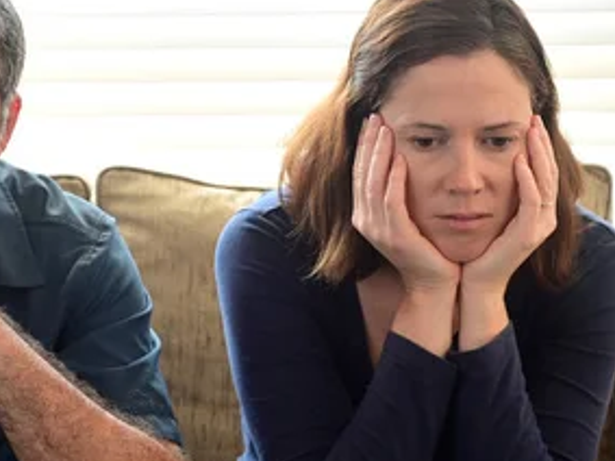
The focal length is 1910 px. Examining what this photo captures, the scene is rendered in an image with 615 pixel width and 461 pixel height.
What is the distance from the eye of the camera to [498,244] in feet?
6.73

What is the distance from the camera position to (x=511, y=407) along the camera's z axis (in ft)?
6.51

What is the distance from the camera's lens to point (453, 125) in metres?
2.00

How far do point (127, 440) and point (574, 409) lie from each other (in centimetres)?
50

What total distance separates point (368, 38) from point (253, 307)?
316 mm

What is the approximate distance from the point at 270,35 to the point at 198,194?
1.35 feet

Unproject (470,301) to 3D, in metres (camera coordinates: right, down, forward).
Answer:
(0.17, 0.07, 2.03)

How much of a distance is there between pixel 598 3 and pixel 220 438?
0.95 meters

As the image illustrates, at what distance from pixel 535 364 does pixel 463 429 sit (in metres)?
0.18

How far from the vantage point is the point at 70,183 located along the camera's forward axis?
263 cm

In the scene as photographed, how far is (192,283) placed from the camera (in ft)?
8.52

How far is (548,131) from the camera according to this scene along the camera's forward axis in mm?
2159

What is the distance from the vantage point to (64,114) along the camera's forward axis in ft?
9.80

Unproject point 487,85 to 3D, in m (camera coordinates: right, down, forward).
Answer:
(0.19, -0.15, 2.01)

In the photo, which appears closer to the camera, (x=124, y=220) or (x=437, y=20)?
(x=437, y=20)

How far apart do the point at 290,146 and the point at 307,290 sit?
0.61 ft

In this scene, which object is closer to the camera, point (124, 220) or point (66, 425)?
point (66, 425)

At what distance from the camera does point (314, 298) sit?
6.91ft

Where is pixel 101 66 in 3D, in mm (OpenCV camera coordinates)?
(-321, -256, 2976)

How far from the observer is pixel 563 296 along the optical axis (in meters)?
2.15

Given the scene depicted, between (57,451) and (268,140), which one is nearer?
(57,451)
